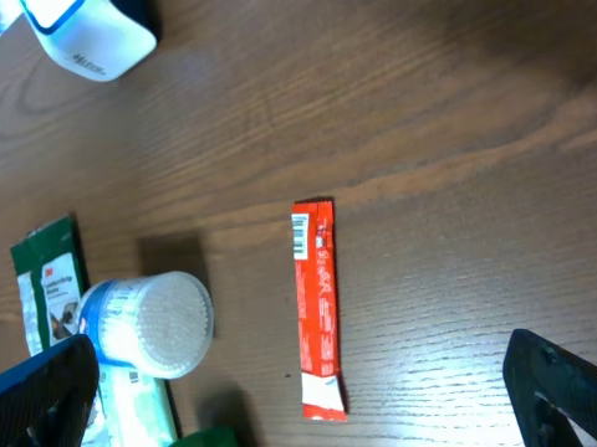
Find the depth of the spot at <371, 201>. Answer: roughly 10.7 inches
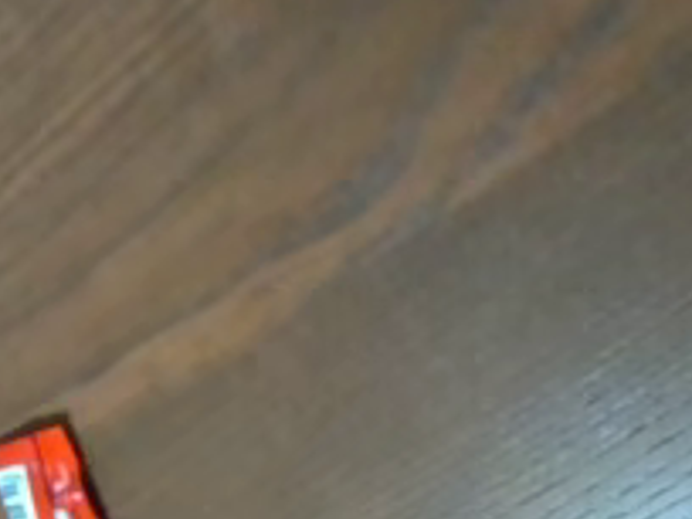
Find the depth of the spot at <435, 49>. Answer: roughly 11.2 inches
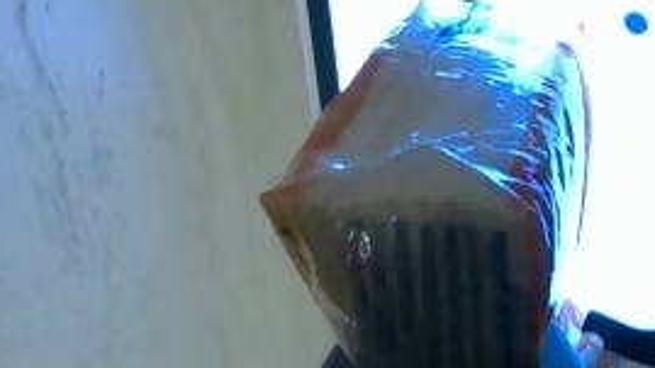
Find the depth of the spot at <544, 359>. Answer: roughly 3.2 inches
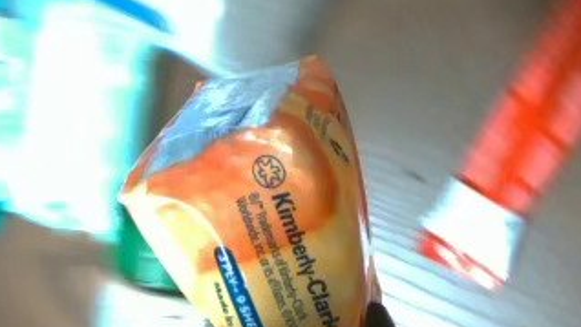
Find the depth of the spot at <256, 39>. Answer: roughly 8.8 inches
